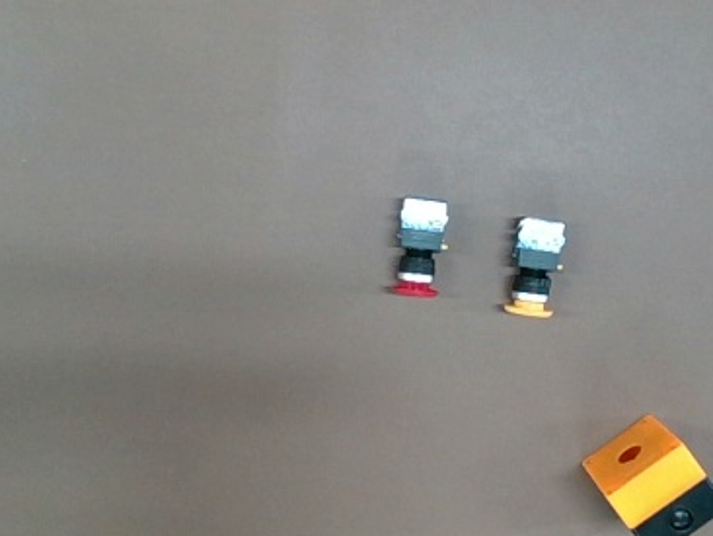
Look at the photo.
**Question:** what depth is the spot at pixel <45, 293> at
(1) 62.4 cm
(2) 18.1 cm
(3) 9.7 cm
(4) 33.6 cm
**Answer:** (1)

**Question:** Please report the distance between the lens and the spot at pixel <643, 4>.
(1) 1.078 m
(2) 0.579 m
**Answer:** (2)

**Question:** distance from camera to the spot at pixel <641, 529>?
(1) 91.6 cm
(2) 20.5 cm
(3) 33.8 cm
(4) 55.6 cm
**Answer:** (4)

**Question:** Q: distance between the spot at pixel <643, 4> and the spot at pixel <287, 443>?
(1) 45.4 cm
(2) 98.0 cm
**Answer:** (1)

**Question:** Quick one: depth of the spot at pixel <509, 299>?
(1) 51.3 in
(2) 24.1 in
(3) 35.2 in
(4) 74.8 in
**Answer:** (2)

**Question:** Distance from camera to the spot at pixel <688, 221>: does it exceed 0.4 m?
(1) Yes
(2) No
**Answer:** (1)

